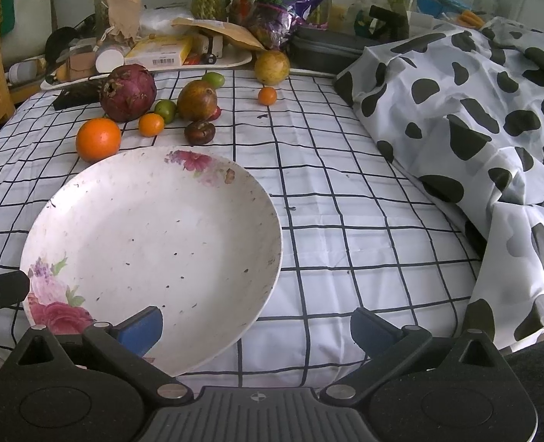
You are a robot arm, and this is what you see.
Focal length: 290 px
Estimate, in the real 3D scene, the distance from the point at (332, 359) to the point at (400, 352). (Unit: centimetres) 12.8 cm
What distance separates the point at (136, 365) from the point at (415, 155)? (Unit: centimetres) 35.2 cm
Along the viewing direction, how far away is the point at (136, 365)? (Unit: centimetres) 6.0 cm
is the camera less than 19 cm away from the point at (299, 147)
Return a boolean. false
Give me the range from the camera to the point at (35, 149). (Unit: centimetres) 28.4 cm
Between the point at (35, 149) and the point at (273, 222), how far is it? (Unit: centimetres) 34.7 cm
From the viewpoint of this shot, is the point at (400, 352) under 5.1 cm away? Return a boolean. false
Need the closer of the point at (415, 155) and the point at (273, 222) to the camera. the point at (273, 222)
